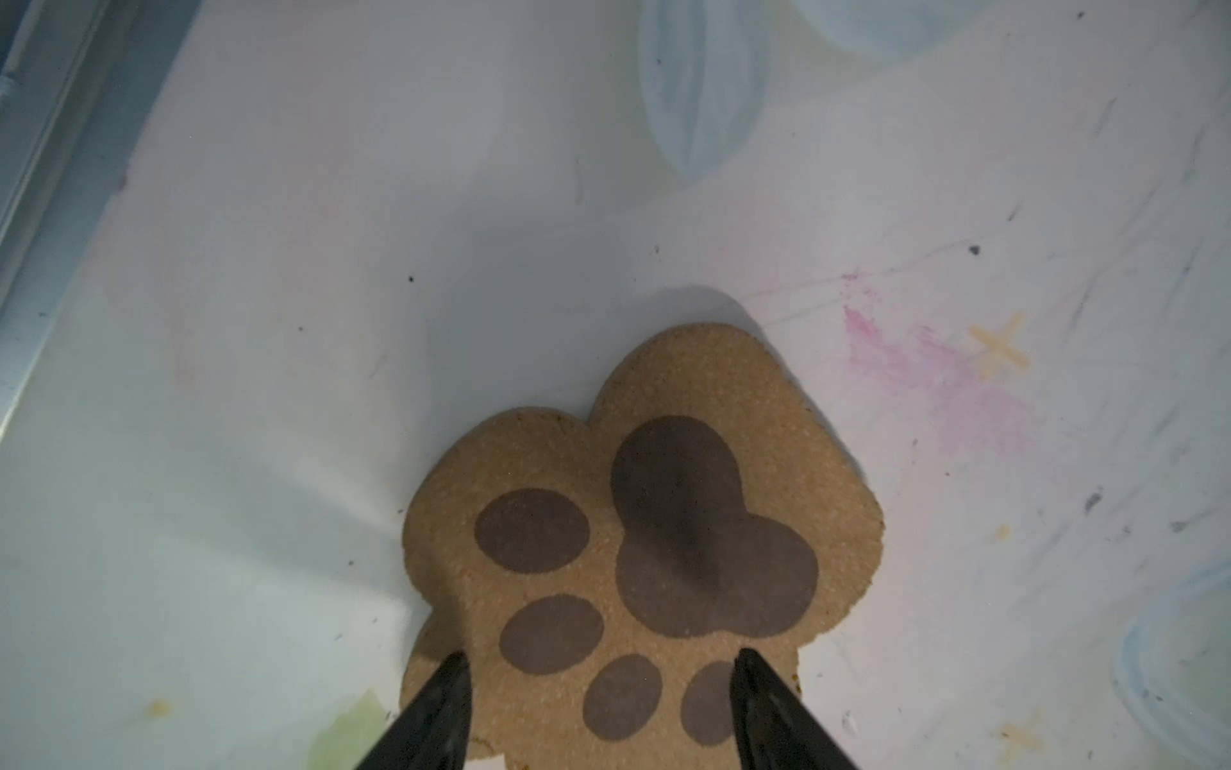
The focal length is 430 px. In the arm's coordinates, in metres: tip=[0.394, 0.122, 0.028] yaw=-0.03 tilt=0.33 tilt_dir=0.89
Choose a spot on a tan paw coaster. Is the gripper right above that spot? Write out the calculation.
Tan paw coaster: at (639, 534)
Where the gripper would land: (592, 609)
Offset right in the picture ≈ 0.012 m
Offset up in the picture ≈ 0.017 m
Picture right, in the arm's axes = (cos(yaw), sin(yaw)) = (cos(-0.03), sin(-0.03)) = (1.000, -0.030)
Picture up, in the arm's axes = (-sin(yaw), cos(yaw)) = (0.030, 1.000)
Move = offset right × picture right + offset up × picture up = 0.012 × (1.000, -0.030) + 0.017 × (0.030, 1.000) = (0.013, 0.017) m
New position = tip + move = (0.394, 0.122) + (0.013, 0.017) = (0.407, 0.139) m
Distance to move = √(0.013² + 0.017²) = 0.021 m
Lined up (within 0.02 m)? 0.021 ≥ 0.02, so no
